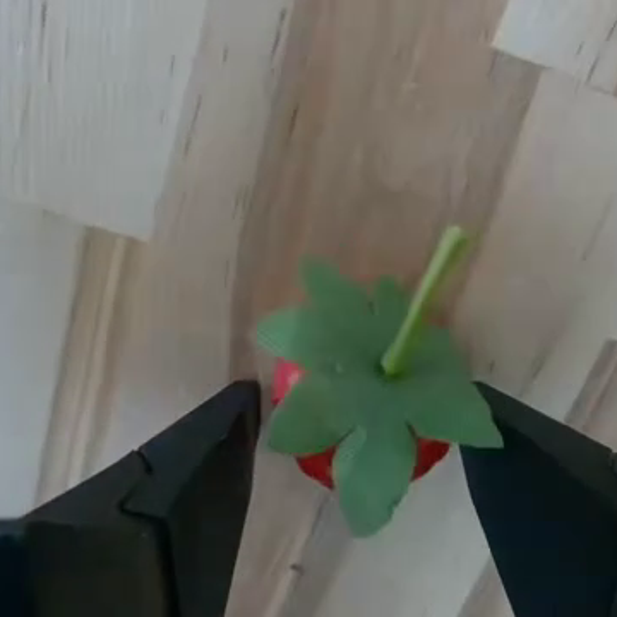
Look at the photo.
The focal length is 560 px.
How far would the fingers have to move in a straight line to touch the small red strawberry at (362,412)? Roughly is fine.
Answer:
Estimated at 1 inch.
